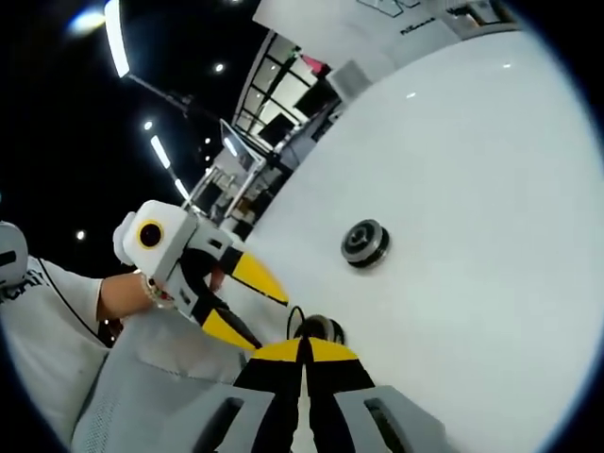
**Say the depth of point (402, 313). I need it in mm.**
113 mm

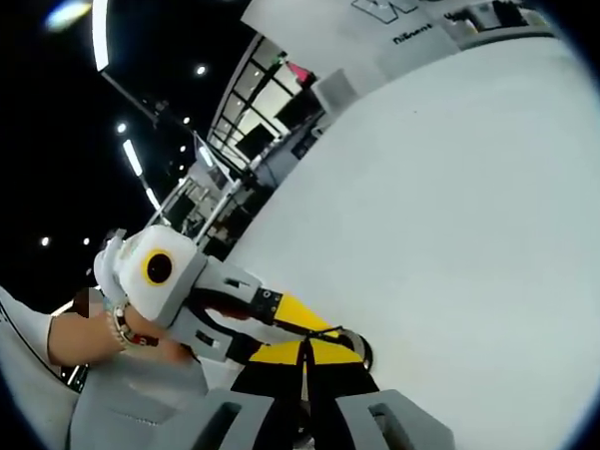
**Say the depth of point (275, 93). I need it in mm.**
3055 mm

